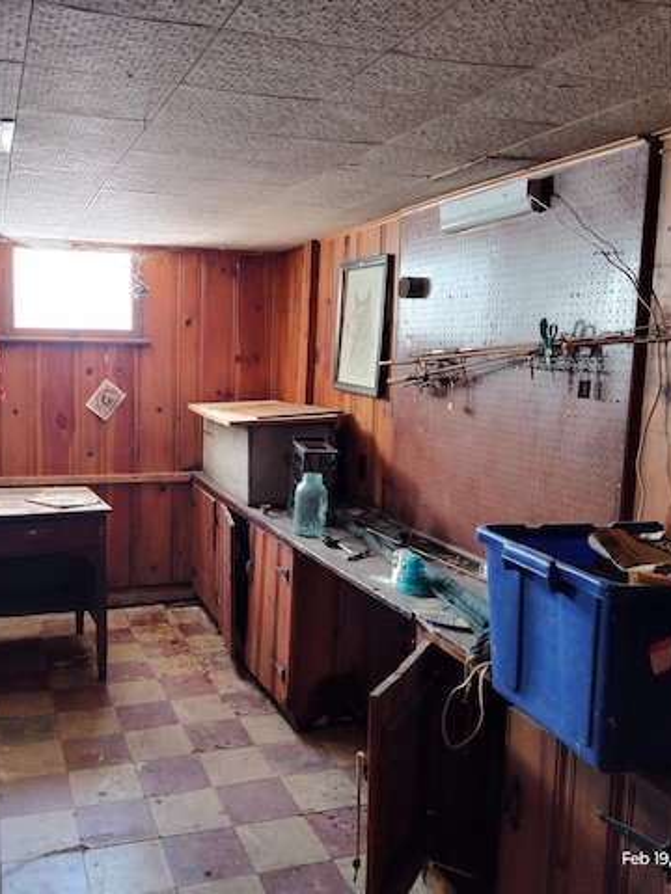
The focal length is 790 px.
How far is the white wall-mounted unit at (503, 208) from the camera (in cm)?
254.5
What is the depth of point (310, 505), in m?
3.12
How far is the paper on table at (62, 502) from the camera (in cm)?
365.6
